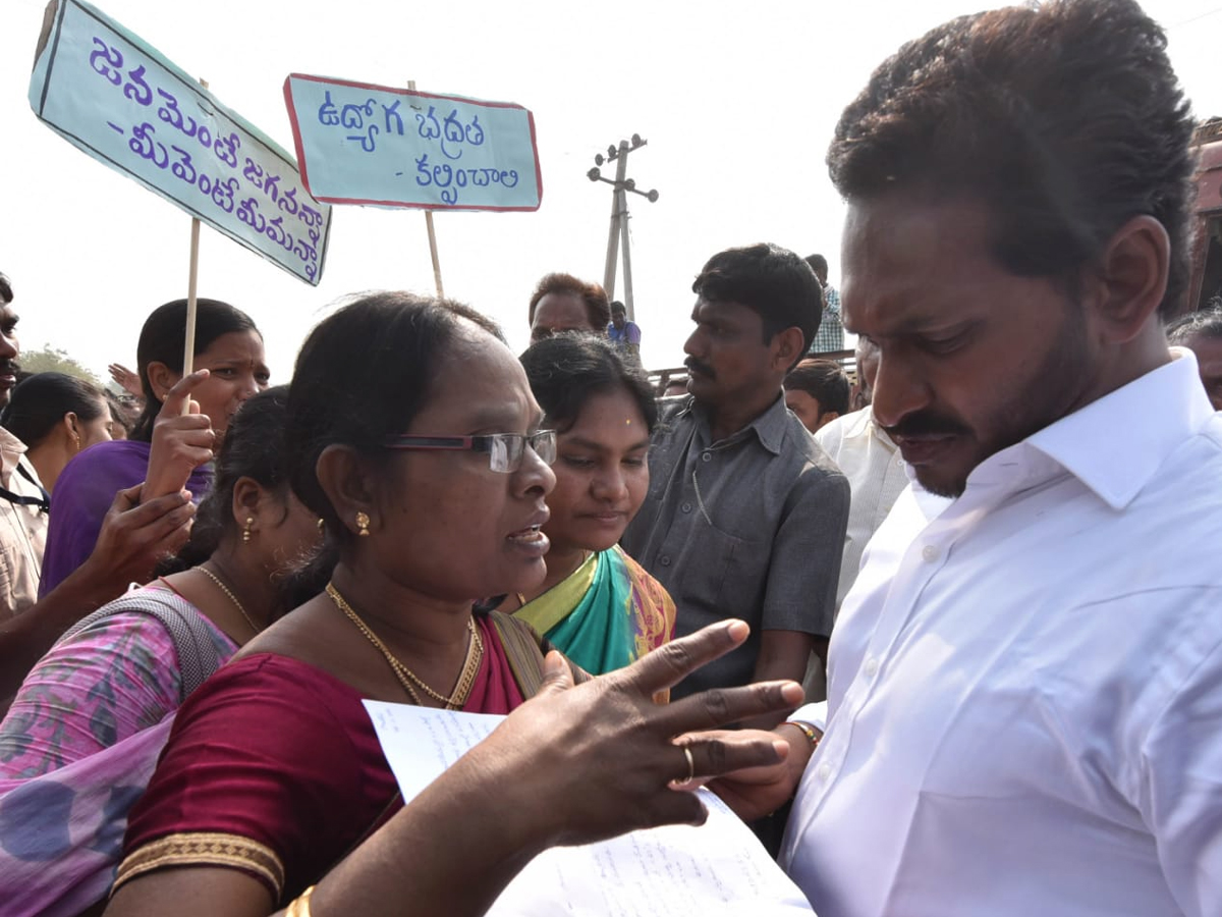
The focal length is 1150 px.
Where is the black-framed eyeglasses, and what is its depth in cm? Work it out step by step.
Location: (489, 444)
Endpoints: (383, 442), (555, 450)
Apparent span = √((555 - 383)² + (450 - 442)²) = 172 px
Actual span ≈ 14.8 cm
Depth = focal length × actual span / apparent span = 1150 × 14.8 / 172 = 99.0 cm
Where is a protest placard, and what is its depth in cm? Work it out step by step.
Location: (411, 147)
Endpoints: (292, 122), (537, 169)
Apparent span = √((537 - 292)² + (169 - 122)²) = 249 px
Actual span ≈ 38.6 cm
Depth = focal length × actual span / apparent span = 1150 × 38.6 / 249 = 178.3 cm
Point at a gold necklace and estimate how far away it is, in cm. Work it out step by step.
Location: (408, 672)
Endpoints: (326, 593), (471, 685)
Apparent span = √((471 - 326)² + (685 - 593)²) = 172 px
Actual span ≈ 15.0 cm
Depth = focal length × actual span / apparent span = 1150 × 15.0 / 172 = 100.3 cm
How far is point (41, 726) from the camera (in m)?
0.937
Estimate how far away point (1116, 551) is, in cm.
76.3
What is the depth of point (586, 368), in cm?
136.7
